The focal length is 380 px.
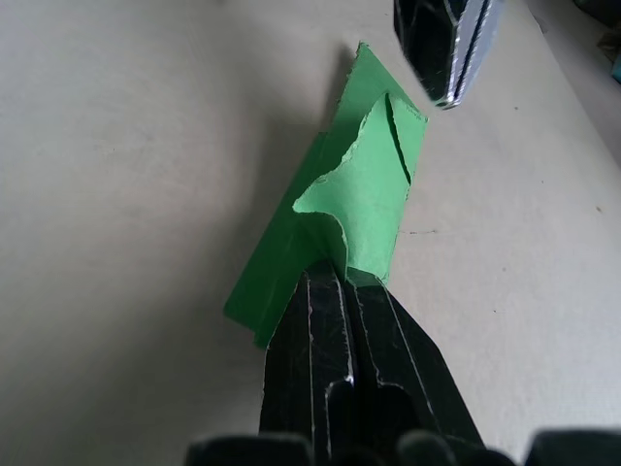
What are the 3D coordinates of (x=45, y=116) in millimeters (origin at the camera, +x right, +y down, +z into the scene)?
(-66, -28, 93)

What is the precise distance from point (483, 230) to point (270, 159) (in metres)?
0.093

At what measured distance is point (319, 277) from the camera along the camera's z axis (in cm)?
8.9

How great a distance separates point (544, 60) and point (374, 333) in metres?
0.328

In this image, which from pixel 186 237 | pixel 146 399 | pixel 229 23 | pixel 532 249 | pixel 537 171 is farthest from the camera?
pixel 537 171

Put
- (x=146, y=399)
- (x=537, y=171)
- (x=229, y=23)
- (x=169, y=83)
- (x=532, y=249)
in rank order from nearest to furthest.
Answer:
1. (x=146, y=399)
2. (x=169, y=83)
3. (x=229, y=23)
4. (x=532, y=249)
5. (x=537, y=171)

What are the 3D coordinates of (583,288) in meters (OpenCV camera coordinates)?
(0.121, 0.026, 0.167)

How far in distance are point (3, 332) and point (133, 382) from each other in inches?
0.97

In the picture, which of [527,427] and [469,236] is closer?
[527,427]

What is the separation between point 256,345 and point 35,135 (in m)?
0.073

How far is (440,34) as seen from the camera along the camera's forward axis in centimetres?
10.0

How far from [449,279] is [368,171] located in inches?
1.84

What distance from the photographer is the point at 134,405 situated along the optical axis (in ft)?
0.236

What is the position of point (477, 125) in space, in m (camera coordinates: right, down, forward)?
(0.086, -0.054, 0.195)

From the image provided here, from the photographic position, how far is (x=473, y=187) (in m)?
0.167

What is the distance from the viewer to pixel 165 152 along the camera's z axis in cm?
10.4

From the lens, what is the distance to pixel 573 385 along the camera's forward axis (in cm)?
13.4

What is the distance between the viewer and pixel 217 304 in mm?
90

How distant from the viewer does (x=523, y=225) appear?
6.71 inches

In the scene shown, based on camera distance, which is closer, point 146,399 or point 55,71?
point 146,399

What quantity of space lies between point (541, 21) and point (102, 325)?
43.4cm

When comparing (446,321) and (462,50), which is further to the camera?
(446,321)

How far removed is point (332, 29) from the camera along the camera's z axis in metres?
0.172
